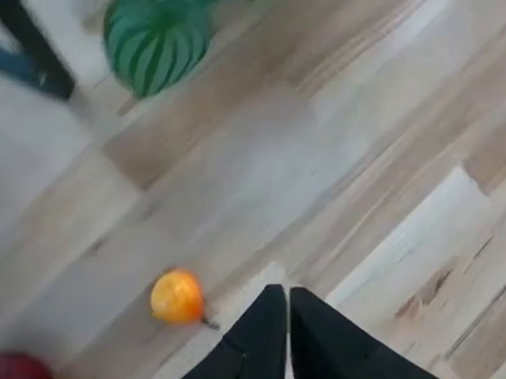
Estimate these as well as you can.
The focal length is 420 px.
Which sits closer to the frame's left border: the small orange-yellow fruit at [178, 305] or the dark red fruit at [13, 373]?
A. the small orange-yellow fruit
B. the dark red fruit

B

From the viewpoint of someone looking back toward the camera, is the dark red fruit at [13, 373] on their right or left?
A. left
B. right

B

